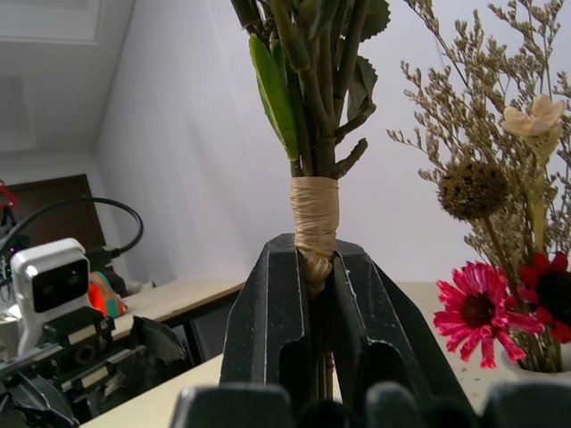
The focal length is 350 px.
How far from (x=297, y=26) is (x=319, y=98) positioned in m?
0.02

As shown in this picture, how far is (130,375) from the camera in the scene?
0.825ft

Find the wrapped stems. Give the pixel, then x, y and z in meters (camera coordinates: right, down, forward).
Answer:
[315, 223], at (0.008, 0.002, 0.080)

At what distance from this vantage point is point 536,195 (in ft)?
0.64

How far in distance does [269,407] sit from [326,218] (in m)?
0.04

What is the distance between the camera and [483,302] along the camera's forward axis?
0.718 ft

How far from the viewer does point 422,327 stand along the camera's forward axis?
6.3 cm

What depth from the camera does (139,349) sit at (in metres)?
0.25

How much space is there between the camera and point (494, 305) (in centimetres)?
21.2

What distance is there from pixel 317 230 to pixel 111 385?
227 millimetres

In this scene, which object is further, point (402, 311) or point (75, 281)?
point (75, 281)

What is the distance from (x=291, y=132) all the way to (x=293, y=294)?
3.6cm

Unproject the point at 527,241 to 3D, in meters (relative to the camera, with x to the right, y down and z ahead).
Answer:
(0.142, 0.016, 0.200)

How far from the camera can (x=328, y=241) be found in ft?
0.27

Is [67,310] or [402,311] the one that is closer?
[402,311]

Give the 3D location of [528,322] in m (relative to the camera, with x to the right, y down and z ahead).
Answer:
(0.140, 0.061, 0.197)

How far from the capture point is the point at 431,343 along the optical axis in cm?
6.2
